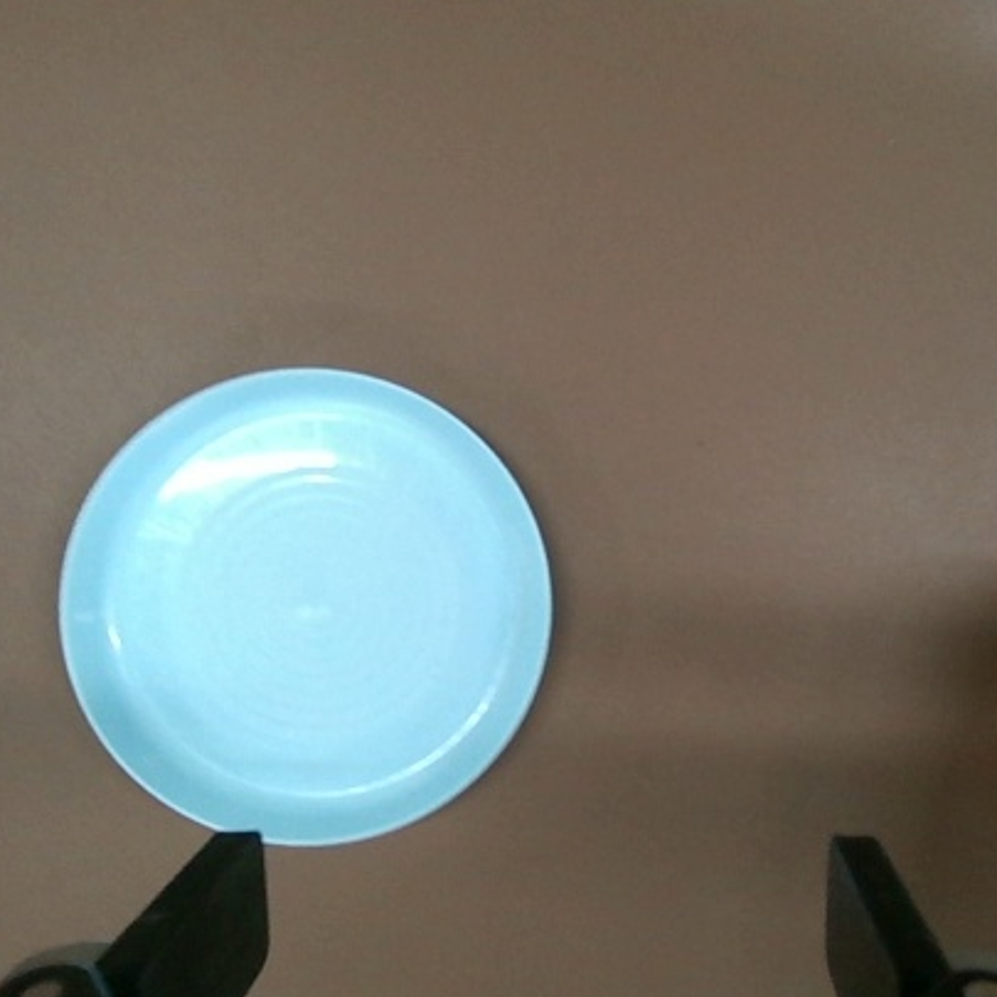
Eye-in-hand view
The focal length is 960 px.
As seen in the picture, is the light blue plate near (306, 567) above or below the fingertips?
In the picture, the light blue plate near (306, 567) is above the fingertips.

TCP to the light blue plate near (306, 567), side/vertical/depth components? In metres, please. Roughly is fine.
The move is 0.11 m left, 0.03 m up and 0.22 m forward.

